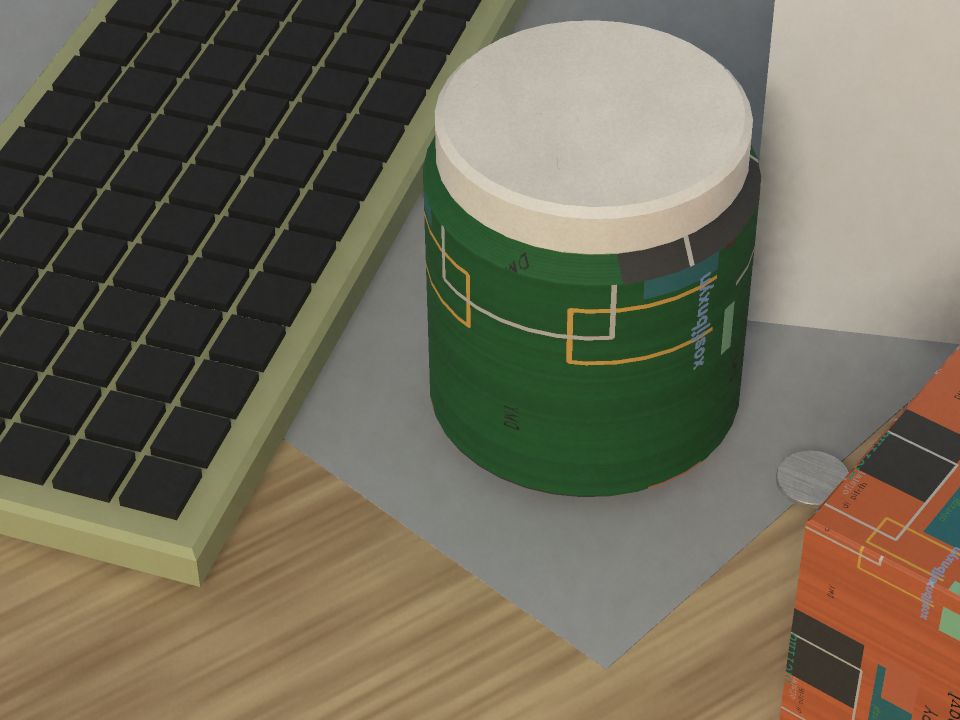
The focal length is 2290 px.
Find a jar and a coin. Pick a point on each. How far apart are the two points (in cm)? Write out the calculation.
Jar: pixel (589, 256), depth ≈ 55.0 cm
Coin: pixel (809, 477), depth ≈ 61.2 cm
Gap in the image plane ≈ 8.3 cm
Depth gap = 61.2 - 55.0 = 6.2 cm
Distance = √(gap in the image plane² + depth gap²) = √(8.3² + 6.2²) = 10.4 cm
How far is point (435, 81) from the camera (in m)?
0.718
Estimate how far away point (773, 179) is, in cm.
62.2
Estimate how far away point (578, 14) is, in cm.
76.7
